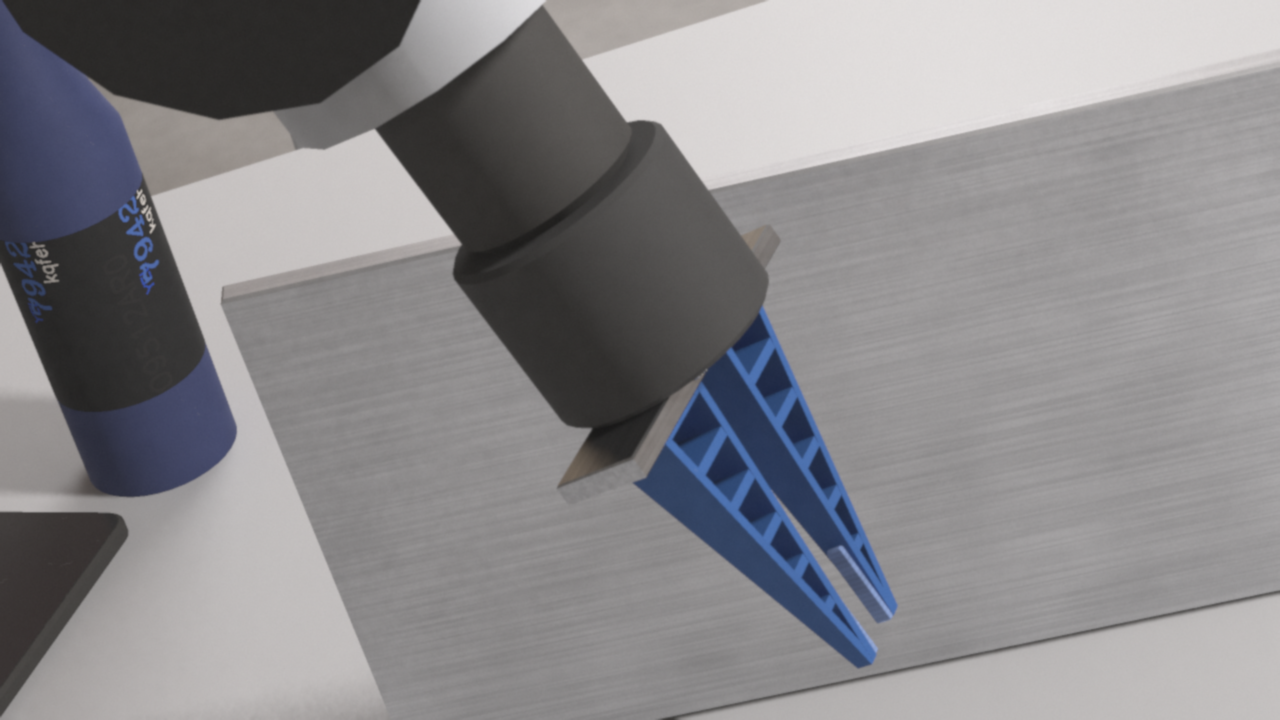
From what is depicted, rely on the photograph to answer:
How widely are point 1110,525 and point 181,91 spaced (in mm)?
366

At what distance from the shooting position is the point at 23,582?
41.46 inches

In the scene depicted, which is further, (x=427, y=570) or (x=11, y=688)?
(x=11, y=688)

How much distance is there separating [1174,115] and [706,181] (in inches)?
5.02

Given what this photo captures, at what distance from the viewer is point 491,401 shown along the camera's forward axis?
0.83 meters

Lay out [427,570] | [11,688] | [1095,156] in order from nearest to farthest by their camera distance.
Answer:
[1095,156] → [427,570] → [11,688]

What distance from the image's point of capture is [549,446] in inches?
33.10

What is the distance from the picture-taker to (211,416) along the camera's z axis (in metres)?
1.10

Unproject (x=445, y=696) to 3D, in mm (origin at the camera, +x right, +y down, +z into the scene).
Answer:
(-60, 105, 902)

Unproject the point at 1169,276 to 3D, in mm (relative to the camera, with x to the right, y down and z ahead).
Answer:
(149, -24, 816)

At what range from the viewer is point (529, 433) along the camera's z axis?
837 mm

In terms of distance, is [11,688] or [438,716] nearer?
[438,716]

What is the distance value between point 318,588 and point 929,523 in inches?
9.97

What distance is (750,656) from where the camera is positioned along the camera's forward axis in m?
0.90

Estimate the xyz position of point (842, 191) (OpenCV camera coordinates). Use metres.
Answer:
(0.055, -0.046, 0.790)

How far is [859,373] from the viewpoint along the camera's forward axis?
2.726ft

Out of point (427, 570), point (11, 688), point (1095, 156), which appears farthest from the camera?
point (11, 688)

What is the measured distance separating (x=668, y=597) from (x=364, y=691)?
136mm

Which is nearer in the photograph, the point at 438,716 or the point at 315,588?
the point at 438,716

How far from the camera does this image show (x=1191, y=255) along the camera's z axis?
812 millimetres

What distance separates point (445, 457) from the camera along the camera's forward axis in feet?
2.76

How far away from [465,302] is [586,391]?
145 millimetres

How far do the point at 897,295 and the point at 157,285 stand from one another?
13.98 inches
